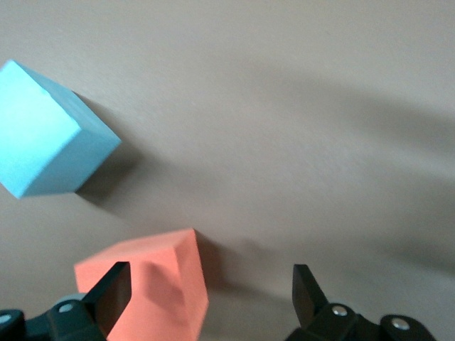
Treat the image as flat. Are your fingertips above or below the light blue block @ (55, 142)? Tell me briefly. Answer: In the image, the fingertips are below the light blue block @ (55, 142).
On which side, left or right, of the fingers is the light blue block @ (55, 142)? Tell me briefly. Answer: My answer: left.
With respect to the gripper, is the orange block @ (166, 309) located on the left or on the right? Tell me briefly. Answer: Left for the orange block @ (166, 309).
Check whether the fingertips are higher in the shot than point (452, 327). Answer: Yes.
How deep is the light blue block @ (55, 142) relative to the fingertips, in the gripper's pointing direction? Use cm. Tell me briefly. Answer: Approximately 0.5 centimetres.
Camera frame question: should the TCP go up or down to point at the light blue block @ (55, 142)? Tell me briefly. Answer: Up, in the camera frame.
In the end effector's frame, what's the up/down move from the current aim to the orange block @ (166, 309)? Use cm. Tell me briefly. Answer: You need 1.3 centimetres down.
